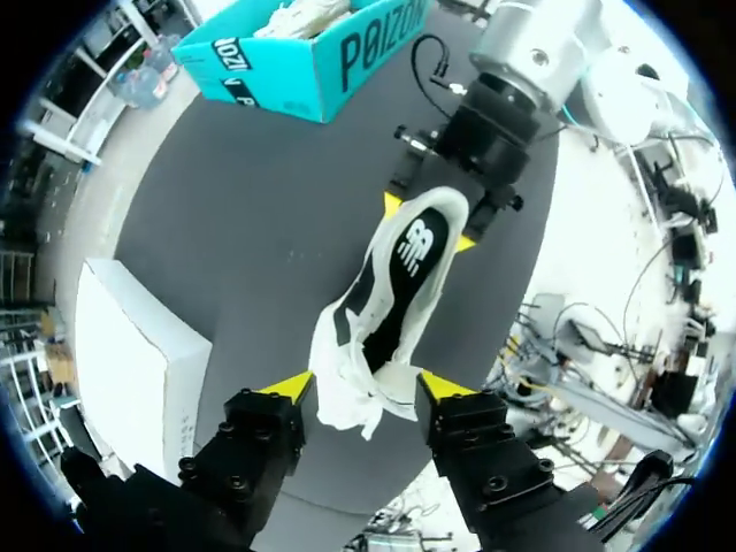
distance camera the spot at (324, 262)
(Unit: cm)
30.3 cm

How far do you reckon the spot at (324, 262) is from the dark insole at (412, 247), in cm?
11.2 cm

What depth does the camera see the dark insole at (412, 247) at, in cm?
26.4 cm

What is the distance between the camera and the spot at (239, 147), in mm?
293 mm

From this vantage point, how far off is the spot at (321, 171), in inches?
11.9 in

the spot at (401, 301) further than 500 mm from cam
No

